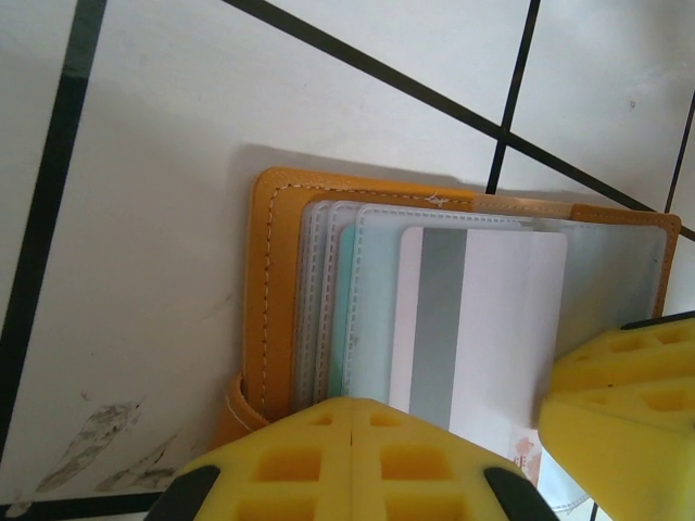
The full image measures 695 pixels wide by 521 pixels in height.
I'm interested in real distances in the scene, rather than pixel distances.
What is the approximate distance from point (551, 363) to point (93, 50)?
0.134 metres

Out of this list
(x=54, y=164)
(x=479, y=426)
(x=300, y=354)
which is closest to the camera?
(x=54, y=164)

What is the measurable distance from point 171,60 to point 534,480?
148 mm

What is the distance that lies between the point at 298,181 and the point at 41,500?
0.075 m

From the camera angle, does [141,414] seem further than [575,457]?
No

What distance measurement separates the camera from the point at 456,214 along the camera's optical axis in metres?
0.104

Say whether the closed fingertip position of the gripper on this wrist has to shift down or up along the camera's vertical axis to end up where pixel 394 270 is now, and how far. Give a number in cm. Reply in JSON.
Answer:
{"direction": "up", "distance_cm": 3.2}

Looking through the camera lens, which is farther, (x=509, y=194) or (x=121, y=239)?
(x=509, y=194)

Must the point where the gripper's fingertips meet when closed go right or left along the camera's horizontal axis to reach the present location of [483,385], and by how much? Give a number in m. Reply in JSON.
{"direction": "right", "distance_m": 0.035}

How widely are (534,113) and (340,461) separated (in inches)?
4.37

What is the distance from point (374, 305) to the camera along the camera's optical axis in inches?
3.74

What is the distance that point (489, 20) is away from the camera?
0.369ft

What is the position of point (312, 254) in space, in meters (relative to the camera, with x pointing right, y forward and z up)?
(-0.007, 0.089, 0.002)

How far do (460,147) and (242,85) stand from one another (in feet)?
0.192

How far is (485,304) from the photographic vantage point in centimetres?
11.1

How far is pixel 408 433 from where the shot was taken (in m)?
0.075

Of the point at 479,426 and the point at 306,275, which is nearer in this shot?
the point at 306,275

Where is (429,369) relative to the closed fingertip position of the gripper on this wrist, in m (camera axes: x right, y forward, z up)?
(0.019, 0.010, 0.008)

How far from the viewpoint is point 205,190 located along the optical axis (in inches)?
3.26

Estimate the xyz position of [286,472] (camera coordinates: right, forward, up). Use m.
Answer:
(-0.010, 0.073, -0.036)

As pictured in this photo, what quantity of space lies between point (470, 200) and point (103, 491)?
0.102 metres

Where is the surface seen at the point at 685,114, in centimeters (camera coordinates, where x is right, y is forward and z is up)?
(13.4, 16.8, 5.9)

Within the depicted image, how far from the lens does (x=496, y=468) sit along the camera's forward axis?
0.064 meters

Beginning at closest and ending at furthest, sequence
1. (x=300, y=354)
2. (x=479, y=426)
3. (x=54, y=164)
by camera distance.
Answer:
(x=54, y=164)
(x=300, y=354)
(x=479, y=426)

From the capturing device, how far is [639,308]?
151mm

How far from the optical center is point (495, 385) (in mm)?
116

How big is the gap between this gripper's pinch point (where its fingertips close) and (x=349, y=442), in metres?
0.022
